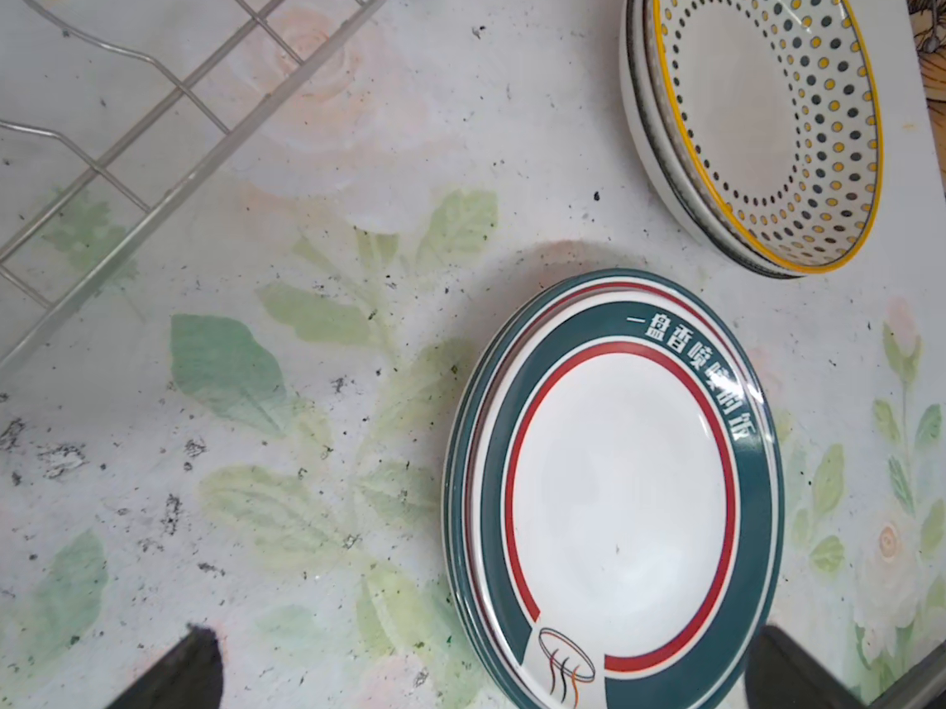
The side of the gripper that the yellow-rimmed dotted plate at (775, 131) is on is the right.
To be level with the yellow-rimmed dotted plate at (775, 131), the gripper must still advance 0.303 m.
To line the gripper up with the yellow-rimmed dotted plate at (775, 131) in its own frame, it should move 0.177 m to the right and 0.045 m up.
